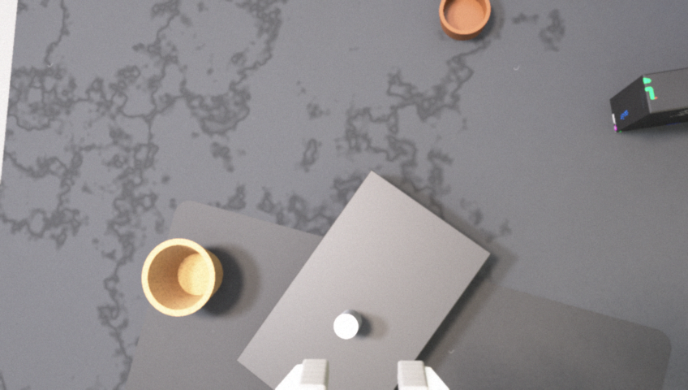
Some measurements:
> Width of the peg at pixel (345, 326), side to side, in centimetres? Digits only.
1.4
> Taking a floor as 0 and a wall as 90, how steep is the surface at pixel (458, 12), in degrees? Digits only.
0
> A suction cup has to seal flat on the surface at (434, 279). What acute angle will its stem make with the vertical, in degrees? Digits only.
0
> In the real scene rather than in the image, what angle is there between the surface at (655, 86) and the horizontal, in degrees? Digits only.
0
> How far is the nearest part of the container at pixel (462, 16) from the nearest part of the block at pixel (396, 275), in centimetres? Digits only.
10.6
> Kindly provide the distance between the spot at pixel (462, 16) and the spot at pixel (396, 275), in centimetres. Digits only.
17.9
